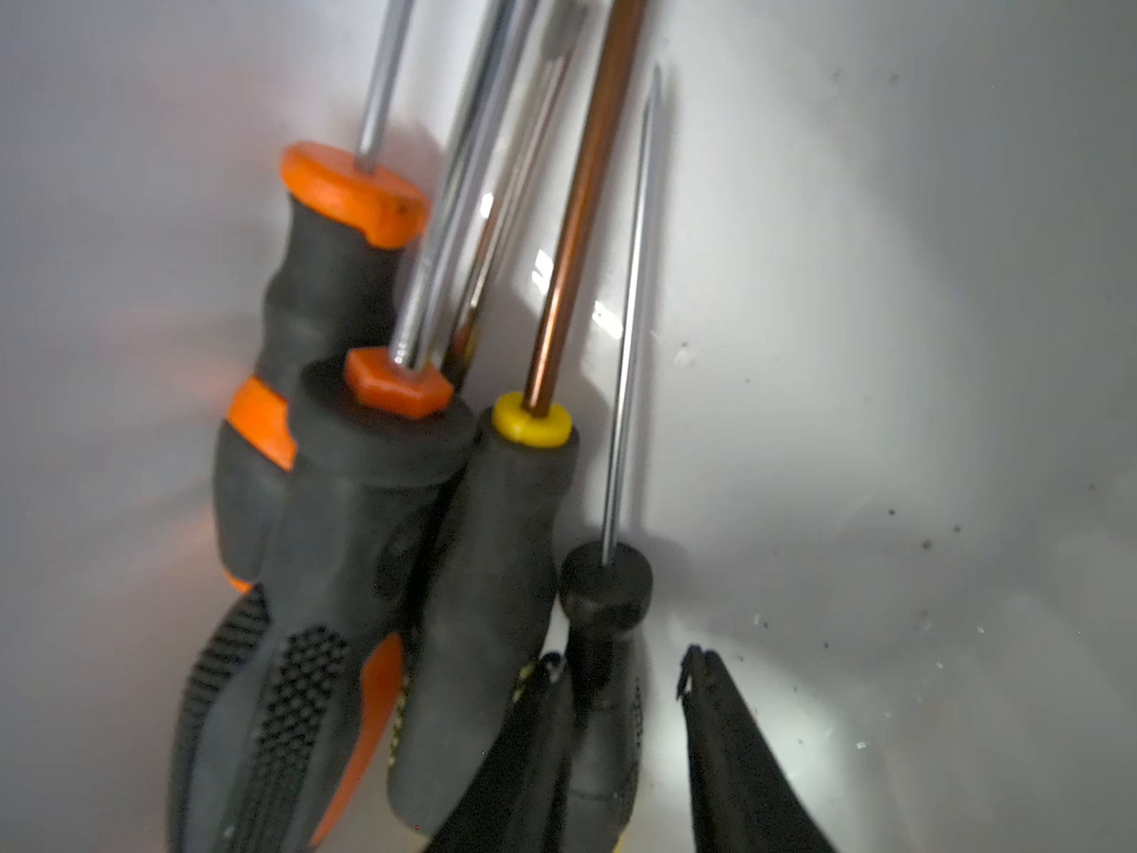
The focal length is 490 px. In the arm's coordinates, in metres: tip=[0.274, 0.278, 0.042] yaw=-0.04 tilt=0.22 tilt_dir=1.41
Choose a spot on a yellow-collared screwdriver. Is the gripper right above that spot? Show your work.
Yellow-collared screwdriver: at (500, 550)
Where the gripper would land: (627, 684)
Offset right in the picture ~ -0.022 m
Offset up in the picture ~ 0.030 m
Picture right, in the arm's axes = (cos(yaw), sin(yaw)) = (cos(-0.04), sin(-0.04)) = (0.999, -0.040)
Picture up, in the arm's axes = (-sin(yaw), cos(yaw)) = (0.040, 0.999)
Move = offset right * picture right + offset up * picture up = -0.022 * (0.999, -0.040) + 0.030 * (0.040, 0.999) = (-0.021, 0.031) m
New position = tip + move = (0.274, 0.278) + (-0.021, 0.031) = (0.253, 0.309) m
Length of the move = sqrt((-0.021)**2 + 0.031**2) = 0.037 m
Lined up (within 0.02 m)? 0.037 >= 0.02, so no
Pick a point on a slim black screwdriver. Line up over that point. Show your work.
Slim black screwdriver: at (602, 588)
Where the gripper would land: (627, 684)
Offset right in the picture ~ -0.005 m
Offset up in the picture ~ 0.019 m
Picture right, in the arm's axes = (cos(yaw), sin(yaw)) = (cos(-0.04), sin(-0.04)) = (0.999, -0.040)
Picture up, in the arm's axes = (-sin(yaw), cos(yaw)) = (0.040, 0.999)
Move = offset right * picture right + offset up * picture up = -0.005 * (0.999, -0.040) + 0.019 * (0.040, 0.999) = (-0.004, 0.019) m
New position = tip + move = (0.274, 0.278) + (-0.004, 0.019) = (0.270, 0.297) m
Length of the move = sqrt((-0.004)**2 + 0.019**2) = 0.019 m
Already lined up (within 0.02 m)? 0.019 < 0.02, so yes
